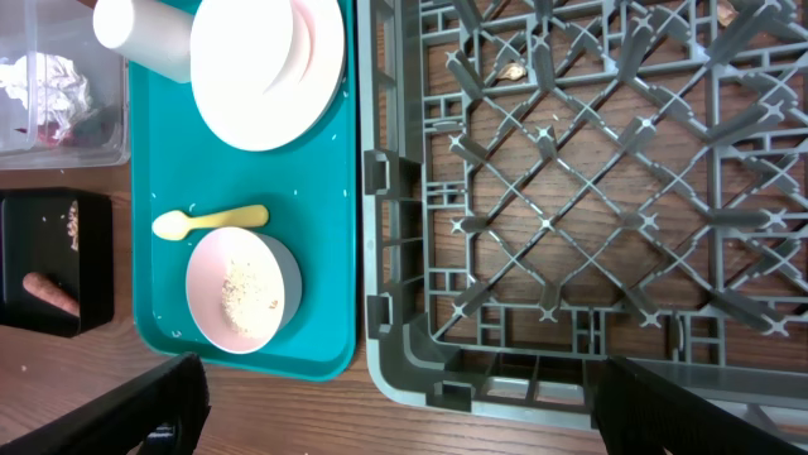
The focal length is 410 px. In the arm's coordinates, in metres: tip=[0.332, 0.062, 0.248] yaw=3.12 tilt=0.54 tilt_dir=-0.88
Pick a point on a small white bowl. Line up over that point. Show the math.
Small white bowl: pixel (231, 244)
Going straight down, the gripper lands at: (513, 261)
Error right in the picture ~ -0.264 m
Error up in the picture ~ 0.005 m
Picture right, in the arm's axes = (cos(yaw), sin(yaw)) = (cos(3.12), sin(3.12)) = (-1.000, 0.022)
Picture up, in the arm's axes = (-sin(yaw), cos(yaw)) = (-0.022, -1.000)
Move = error right * picture right + error up * picture up = -0.264 * (-1.000, 0.022) + 0.005 * (-0.022, -1.000) = (0.264, -0.011) m
Goal = tip + move = (0.332, 0.062) + (0.264, -0.011) = (0.596, 0.051) m
Distance to move = sqrt(0.264**2 + (-0.011)**2) = 0.264 m
Lined up before moving (within 0.02 m)? 0.264 >= 0.02, so no
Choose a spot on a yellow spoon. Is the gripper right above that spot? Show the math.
Yellow spoon: pixel (172, 225)
Going straight down, the gripper lands at: (513, 261)
Error right in the picture ~ -0.370 m
Error up in the picture ~ 0.022 m
Picture right, in the arm's axes = (cos(yaw), sin(yaw)) = (cos(3.12), sin(3.12)) = (-1.000, 0.022)
Picture up, in the arm's axes = (-sin(yaw), cos(yaw)) = (-0.022, -1.000)
Move = error right * picture right + error up * picture up = -0.370 * (-1.000, 0.022) + 0.022 * (-0.022, -1.000) = (0.370, -0.030) m
Goal = tip + move = (0.332, 0.062) + (0.370, -0.030) = (0.702, 0.032) m
Distance to move = sqrt(0.370**2 + (-0.030)**2) = 0.371 m
Lined up (within 0.02 m)? 0.371 >= 0.02, so no
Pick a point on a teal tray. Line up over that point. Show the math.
Teal tray: pixel (195, 172)
Going straight down, the gripper lands at: (513, 261)
Error right in the picture ~ -0.352 m
Error up in the picture ~ 0.081 m
Picture right, in the arm's axes = (cos(yaw), sin(yaw)) = (cos(3.12), sin(3.12)) = (-1.000, 0.022)
Picture up, in the arm's axes = (-sin(yaw), cos(yaw)) = (-0.022, -1.000)
Move = error right * picture right + error up * picture up = -0.352 * (-1.000, 0.022) + 0.081 * (-0.022, -1.000) = (0.350, -0.089) m
Goal = tip + move = (0.332, 0.062) + (0.350, -0.089) = (0.682, -0.027) m
Distance to move = sqrt(0.350**2 + (-0.089)**2) = 0.361 m
Lined up before moving (within 0.02 m)? 0.361 >= 0.02, so no
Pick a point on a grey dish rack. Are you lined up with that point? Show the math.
Grey dish rack: pixel (408, 286)
Going straight down, the gripper lands at: (513, 261)
Error right in the picture ~ -0.075 m
Error up in the picture ~ -0.019 m
Picture right, in the arm's axes = (cos(yaw), sin(yaw)) = (cos(3.12), sin(3.12)) = (-1.000, 0.022)
Picture up, in the arm's axes = (-sin(yaw), cos(yaw)) = (-0.022, -1.000)
Move = error right * picture right + error up * picture up = -0.075 * (-1.000, 0.022) + (-0.019) * (-0.022, -1.000) = (0.075, 0.017) m
Goal = tip + move = (0.332, 0.062) + (0.075, 0.017) = (0.407, 0.079) m
Distance to move = sqrt(0.075**2 + 0.017**2) = 0.077 m
Lined up (within 0.02 m)? 0.077 >= 0.02, so no
